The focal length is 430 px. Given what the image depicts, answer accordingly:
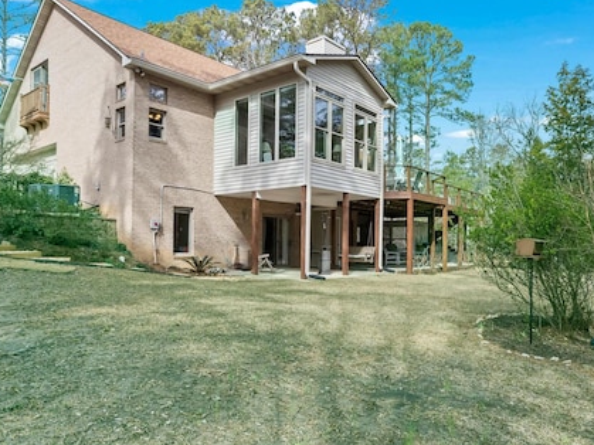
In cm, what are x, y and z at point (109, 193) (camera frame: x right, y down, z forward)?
(-524, -80, 1277)

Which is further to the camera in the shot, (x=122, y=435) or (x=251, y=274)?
(x=251, y=274)

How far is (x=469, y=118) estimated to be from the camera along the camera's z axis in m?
27.2

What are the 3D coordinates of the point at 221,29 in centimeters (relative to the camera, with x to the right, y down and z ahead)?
(-435, -1155, 2657)

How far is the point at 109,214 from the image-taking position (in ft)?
41.7

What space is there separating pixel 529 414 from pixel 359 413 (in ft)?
3.86

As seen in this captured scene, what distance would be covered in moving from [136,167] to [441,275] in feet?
31.4

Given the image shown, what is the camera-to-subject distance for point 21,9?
24777 millimetres

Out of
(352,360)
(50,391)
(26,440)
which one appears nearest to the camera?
(26,440)

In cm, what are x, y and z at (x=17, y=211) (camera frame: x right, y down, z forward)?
(-654, -23, 1086)

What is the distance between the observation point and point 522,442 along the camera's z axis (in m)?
2.34

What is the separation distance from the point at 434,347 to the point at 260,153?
9103 mm

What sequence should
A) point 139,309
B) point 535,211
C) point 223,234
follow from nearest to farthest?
1. point 535,211
2. point 139,309
3. point 223,234

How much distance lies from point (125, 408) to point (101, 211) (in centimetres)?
1128

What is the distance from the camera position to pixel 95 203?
13473 millimetres

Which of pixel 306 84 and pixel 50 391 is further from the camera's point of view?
pixel 306 84

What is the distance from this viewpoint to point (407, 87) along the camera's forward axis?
2628 centimetres

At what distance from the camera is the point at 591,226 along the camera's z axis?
14.0 ft

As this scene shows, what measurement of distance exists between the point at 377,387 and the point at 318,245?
1387cm

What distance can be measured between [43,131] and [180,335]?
595 inches

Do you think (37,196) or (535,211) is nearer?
(535,211)

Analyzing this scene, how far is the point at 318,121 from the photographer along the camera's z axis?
1214cm

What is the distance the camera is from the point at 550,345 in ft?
14.5
